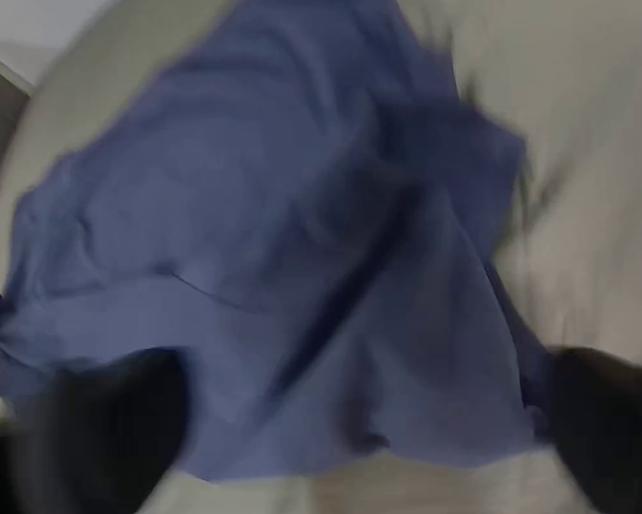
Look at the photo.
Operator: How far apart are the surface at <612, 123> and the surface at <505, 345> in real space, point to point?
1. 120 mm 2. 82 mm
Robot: 1
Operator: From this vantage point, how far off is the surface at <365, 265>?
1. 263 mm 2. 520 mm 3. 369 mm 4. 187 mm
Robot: 4
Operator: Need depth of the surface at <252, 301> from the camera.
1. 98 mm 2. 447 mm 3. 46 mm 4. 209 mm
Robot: 4
